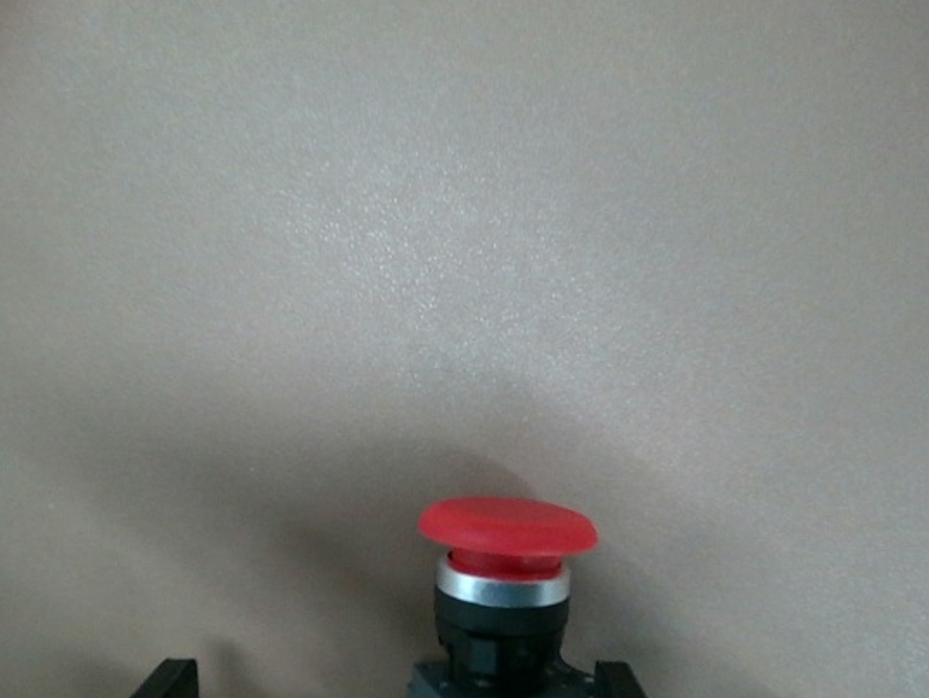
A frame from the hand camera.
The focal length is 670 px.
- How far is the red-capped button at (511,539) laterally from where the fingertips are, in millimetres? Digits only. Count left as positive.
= -25
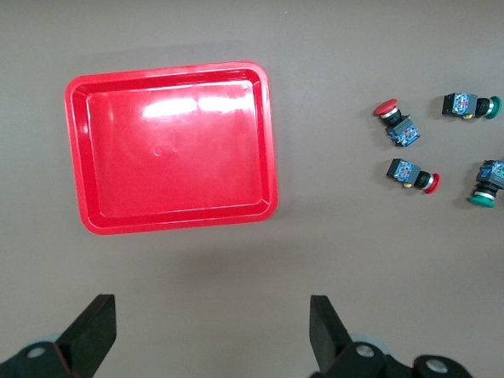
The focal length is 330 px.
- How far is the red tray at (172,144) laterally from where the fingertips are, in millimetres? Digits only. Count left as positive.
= 97
